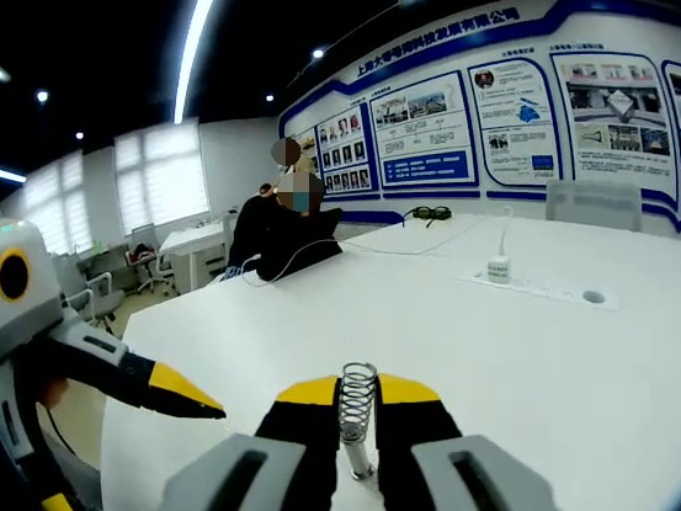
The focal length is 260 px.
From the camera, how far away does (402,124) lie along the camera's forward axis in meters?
2.38

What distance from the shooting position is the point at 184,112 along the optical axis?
11.194 feet

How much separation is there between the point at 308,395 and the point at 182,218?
461.0cm

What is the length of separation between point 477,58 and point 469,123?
628 millimetres

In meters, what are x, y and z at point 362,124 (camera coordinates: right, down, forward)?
(0.243, -1.555, 2.799)

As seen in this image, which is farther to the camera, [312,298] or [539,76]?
[539,76]

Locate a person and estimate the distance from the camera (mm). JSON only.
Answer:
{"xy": [282, 227], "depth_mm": 571}

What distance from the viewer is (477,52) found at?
1439mm

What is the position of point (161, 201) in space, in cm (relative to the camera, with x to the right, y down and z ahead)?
(-301.0, -88.9, 352.2)

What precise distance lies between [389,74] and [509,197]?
1772mm

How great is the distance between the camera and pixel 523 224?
69.9 centimetres

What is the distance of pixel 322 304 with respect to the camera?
410 mm

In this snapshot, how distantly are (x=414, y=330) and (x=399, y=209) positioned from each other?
2.64 m

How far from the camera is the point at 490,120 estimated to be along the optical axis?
163.9cm

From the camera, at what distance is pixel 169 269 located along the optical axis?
2740 mm

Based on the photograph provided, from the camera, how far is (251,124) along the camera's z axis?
4182mm

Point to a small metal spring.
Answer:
(356, 400)

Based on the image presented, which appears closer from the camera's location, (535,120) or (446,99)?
(535,120)

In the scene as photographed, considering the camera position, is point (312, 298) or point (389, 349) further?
point (312, 298)
